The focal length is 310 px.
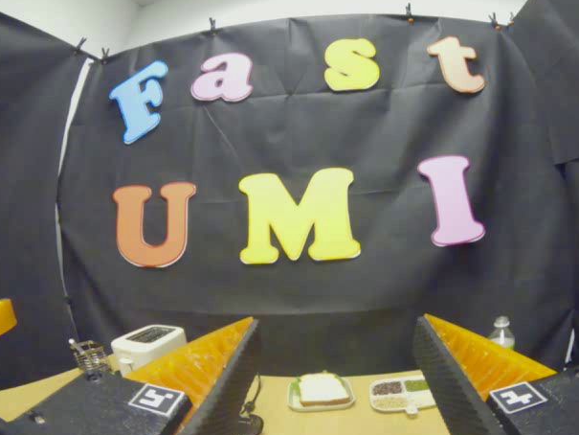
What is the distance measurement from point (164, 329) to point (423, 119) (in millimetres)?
1055

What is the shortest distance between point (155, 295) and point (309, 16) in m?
1.354

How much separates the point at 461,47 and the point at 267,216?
1.042 m

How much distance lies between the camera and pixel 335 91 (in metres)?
0.983

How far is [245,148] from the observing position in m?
0.995

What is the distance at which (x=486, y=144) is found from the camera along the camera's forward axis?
0.823m

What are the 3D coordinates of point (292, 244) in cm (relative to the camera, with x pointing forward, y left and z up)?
(92.9, -0.8, -9.3)

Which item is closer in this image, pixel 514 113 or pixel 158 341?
pixel 158 341

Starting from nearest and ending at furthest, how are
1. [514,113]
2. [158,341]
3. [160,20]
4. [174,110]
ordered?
[158,341]
[514,113]
[174,110]
[160,20]

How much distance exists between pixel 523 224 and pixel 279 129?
2.884 feet

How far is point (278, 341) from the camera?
88.1cm

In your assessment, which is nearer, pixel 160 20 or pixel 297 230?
pixel 297 230

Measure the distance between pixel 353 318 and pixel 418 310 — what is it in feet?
0.652

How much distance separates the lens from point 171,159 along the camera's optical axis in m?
0.999

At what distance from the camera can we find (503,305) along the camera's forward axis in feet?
2.513

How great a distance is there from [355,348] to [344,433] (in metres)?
0.412

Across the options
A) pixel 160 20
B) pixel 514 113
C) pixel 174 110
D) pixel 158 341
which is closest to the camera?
pixel 158 341

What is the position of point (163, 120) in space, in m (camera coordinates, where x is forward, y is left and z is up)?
(1.015, 0.473, 0.390)

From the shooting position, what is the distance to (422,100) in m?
0.902

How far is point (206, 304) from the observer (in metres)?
0.906

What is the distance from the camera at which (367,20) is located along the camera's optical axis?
100.6 centimetres

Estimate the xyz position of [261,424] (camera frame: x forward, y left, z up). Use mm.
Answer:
(488, 75, -472)

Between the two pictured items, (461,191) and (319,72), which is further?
(319,72)
